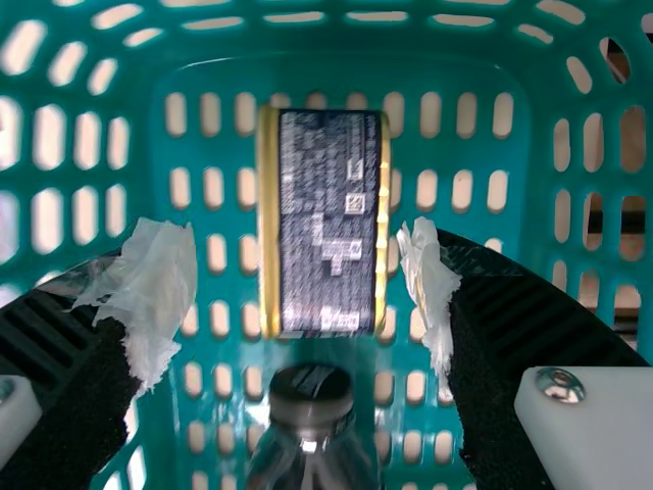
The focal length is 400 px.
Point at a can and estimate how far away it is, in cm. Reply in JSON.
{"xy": [324, 226], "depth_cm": 15.5}
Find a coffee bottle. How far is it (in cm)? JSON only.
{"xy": [311, 440], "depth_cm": 17.3}
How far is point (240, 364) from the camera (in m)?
0.225
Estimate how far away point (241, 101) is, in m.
0.197
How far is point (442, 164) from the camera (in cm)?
19.9
